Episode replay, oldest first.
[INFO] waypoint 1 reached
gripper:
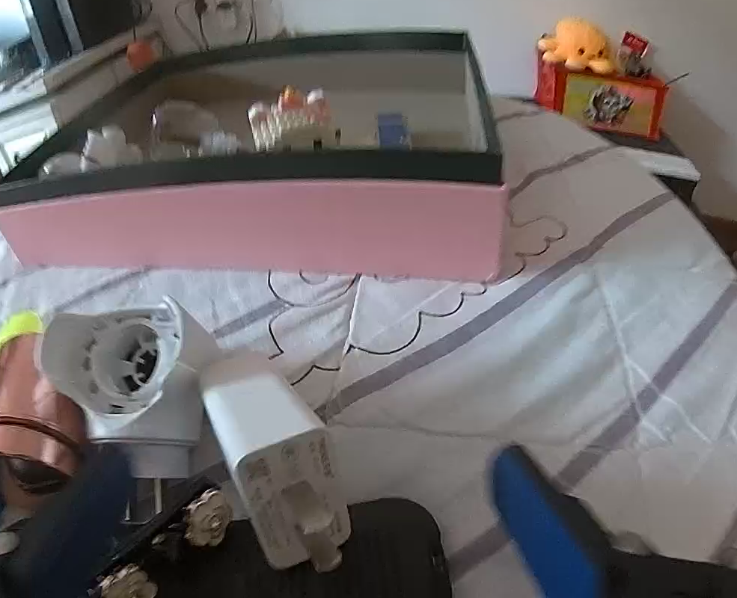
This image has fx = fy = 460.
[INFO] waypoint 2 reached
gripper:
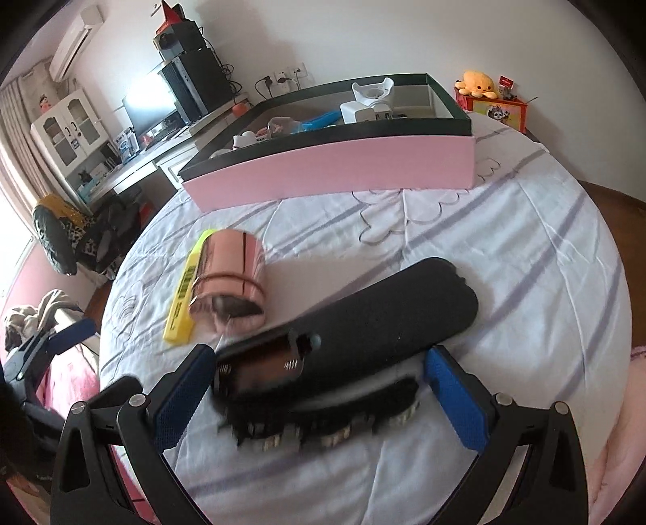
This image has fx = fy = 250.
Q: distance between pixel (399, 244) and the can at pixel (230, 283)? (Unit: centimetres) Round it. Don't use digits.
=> ten centimetres
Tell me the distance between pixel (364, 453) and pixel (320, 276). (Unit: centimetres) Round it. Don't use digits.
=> ten centimetres
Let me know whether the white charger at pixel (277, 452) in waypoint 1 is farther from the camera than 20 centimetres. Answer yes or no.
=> no
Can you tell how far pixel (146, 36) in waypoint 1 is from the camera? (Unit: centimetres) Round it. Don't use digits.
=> one hundred nine centimetres
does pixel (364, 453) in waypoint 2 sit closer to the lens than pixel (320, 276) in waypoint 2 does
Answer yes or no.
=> yes
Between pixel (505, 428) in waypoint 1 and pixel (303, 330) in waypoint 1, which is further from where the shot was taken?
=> pixel (303, 330) in waypoint 1
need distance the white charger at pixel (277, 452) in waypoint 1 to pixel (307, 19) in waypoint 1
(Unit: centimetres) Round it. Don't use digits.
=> one hundred thirty-two centimetres
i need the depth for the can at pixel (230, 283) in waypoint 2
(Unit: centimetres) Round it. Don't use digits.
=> twelve centimetres
